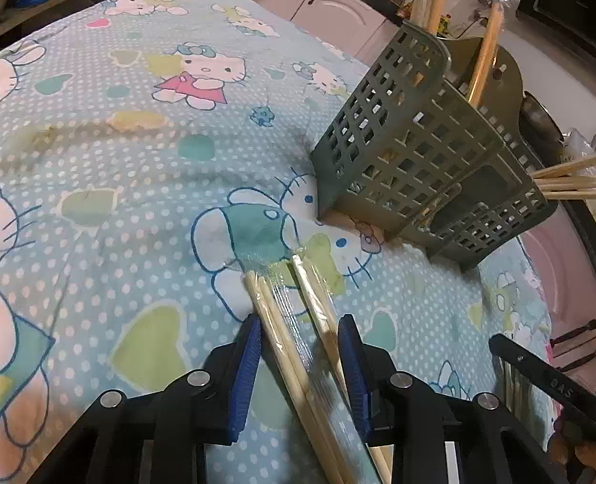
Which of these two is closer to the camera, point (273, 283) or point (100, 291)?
point (100, 291)

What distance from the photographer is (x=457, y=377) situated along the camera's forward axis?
0.163 metres

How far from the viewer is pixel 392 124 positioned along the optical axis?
0.437 ft

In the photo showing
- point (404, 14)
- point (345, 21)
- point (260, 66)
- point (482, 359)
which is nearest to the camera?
point (482, 359)

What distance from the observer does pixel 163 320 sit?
96mm

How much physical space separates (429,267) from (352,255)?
0.081m

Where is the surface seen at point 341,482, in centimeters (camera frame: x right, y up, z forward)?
(1.8, -9.9, 9.1)

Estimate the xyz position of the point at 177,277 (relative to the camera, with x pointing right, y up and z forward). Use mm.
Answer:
(-47, -14, 108)

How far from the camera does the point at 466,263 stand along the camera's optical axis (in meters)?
0.243

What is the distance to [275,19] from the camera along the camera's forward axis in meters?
0.398

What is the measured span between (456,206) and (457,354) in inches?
4.13

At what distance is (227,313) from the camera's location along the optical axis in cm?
11.2

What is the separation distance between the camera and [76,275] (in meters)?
0.085

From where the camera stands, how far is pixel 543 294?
35.3 centimetres

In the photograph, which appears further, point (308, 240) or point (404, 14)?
point (404, 14)

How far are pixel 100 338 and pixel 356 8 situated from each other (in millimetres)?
1631

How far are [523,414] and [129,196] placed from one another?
14.06 inches

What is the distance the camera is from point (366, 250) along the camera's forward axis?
0.177 meters

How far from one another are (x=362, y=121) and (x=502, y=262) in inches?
12.02

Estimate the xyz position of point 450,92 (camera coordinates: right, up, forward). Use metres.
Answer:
(0.071, 0.070, 0.111)

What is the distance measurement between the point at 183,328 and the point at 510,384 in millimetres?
280

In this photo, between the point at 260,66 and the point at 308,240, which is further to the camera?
the point at 260,66

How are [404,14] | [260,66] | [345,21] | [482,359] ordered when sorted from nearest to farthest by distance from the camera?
[482,359], [260,66], [345,21], [404,14]
